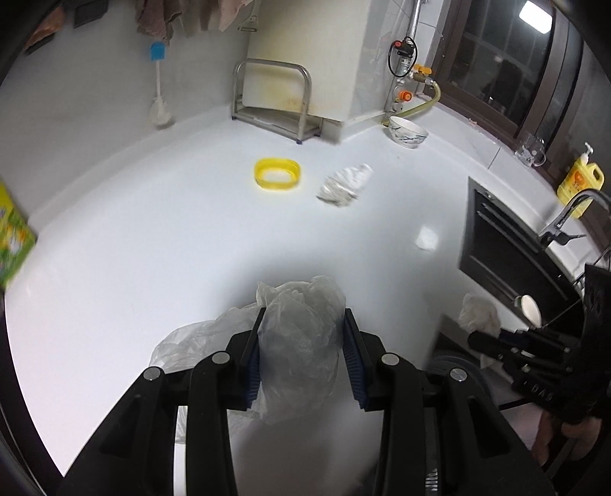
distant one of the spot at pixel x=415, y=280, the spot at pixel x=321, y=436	The spot at pixel x=415, y=280.
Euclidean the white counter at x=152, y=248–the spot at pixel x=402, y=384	29.5 centimeters.
